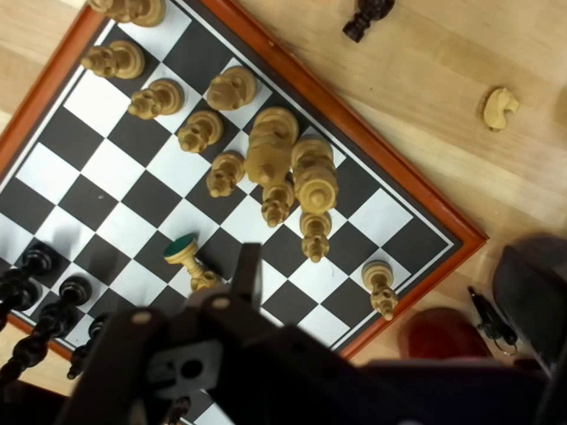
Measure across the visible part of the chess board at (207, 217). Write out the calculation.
Real size ≈ 36.5 cm
Edge pixels: (25, 100), (380, 329)
Apparent size = √((380 - 25)² + (329 - 100)²) = 422 px
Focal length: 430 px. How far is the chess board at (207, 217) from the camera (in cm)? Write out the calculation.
Distance = focal length · real size / apparent size = 430 · 36.5 / 422 = 37.2 cm
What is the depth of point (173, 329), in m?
0.109
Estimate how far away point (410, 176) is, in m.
0.364
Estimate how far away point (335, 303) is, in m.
0.404
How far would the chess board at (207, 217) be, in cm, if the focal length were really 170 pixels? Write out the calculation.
Distance = focal length · real size / apparent size = 170 · 36.5 / 422 = 14.7 cm
